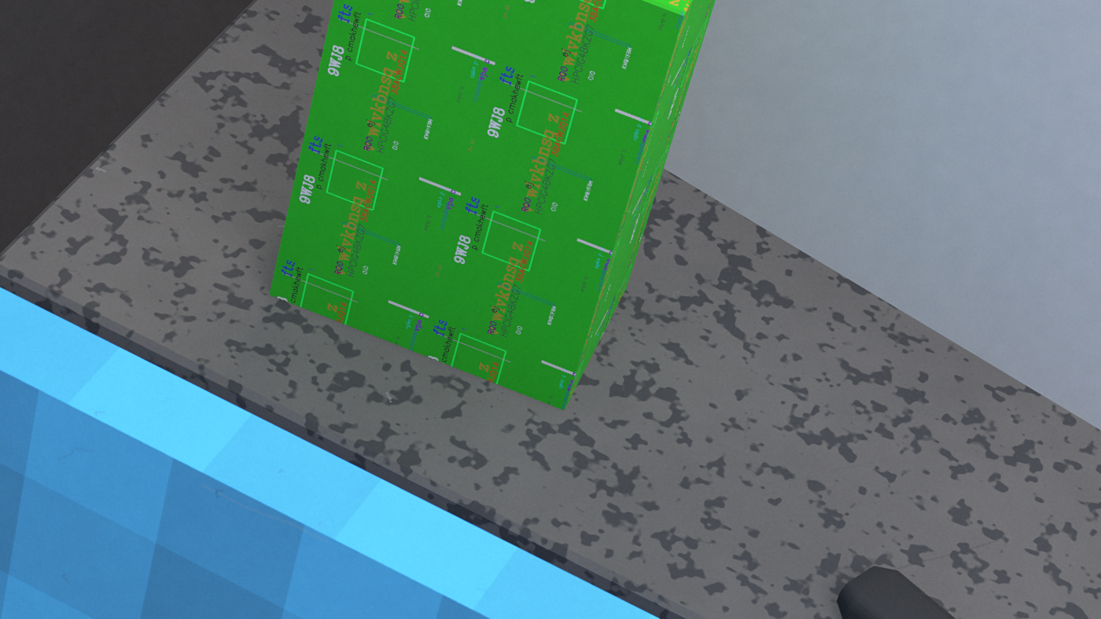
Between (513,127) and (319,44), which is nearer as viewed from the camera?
(513,127)

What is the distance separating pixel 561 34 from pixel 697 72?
6.31 inches

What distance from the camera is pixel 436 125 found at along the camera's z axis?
106.1cm

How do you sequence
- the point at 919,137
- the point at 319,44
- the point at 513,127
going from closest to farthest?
the point at 513,127 < the point at 919,137 < the point at 319,44

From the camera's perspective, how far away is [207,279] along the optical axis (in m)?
1.122

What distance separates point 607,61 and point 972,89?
0.148 meters

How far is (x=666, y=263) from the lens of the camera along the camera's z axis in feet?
3.851

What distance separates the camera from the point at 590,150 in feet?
3.439

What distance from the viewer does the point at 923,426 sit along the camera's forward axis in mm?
1143

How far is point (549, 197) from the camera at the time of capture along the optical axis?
3.489 ft

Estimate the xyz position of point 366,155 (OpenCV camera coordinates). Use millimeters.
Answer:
(-54, -45, 1076)

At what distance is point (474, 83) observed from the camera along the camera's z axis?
104.7 cm

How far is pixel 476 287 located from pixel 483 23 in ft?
0.315

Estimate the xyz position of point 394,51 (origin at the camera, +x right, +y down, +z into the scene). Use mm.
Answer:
(-45, -74, 1049)

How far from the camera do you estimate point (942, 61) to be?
3.685 feet

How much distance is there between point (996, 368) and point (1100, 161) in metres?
0.093

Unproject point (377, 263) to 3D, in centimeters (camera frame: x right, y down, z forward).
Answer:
(-5.2, -1.4, 110.0)

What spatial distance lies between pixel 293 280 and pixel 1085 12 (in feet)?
0.830

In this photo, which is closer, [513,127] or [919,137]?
[513,127]

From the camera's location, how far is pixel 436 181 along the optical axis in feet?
3.522

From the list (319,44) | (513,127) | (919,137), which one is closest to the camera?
(513,127)

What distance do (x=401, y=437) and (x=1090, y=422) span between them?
22.8cm
